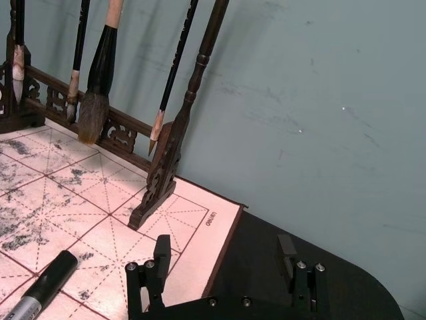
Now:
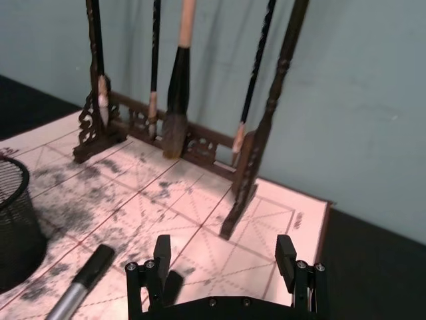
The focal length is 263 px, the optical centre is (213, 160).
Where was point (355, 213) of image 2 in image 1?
[263, 217]
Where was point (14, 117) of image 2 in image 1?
out of view
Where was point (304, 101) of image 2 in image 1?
[225, 107]
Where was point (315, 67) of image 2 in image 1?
[236, 77]
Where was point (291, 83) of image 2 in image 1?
[216, 89]
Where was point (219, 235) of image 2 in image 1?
[127, 225]
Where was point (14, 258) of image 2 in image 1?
out of view
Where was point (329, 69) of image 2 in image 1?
[248, 80]
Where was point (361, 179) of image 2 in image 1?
[270, 184]
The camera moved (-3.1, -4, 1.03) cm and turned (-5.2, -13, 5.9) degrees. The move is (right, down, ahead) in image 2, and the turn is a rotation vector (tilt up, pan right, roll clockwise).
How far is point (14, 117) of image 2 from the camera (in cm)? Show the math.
In image 1: out of view, so can't triangulate
Estimated depth: about 48.9 cm
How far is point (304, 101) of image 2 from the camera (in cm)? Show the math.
In image 1: (225, 107)
Lens distortion: small
Without the rotation = (225, 107) rotated by (5.2, 13, -5.9) degrees = (280, 75)
Parallax in y = 75 - 101 = -26 px
Pixels from centre = 75 - 160 = -85 px
Depth = (focal length * move down - pixels from centre * move ahead) / parallax = (263 * (-4) - (-85) * 1.03) / (-26) = (-1052 - (-87.55)) / (-26) = -964.45 / (-26) = 37.1 cm
